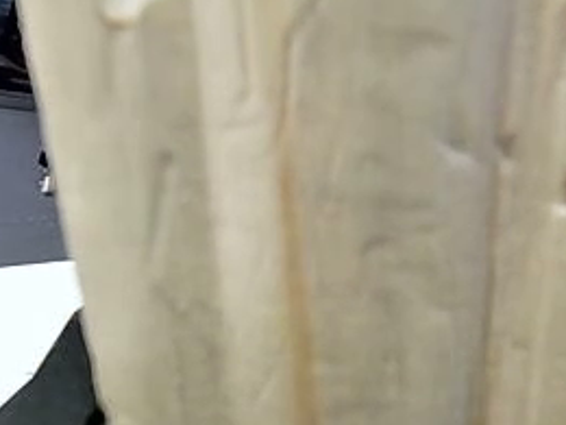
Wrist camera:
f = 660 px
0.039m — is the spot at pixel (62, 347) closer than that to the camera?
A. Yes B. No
B. No
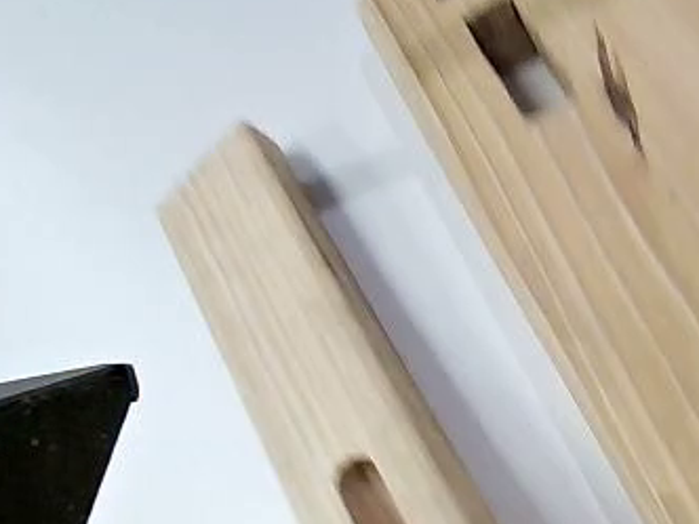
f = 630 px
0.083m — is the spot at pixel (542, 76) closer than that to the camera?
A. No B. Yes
A. No
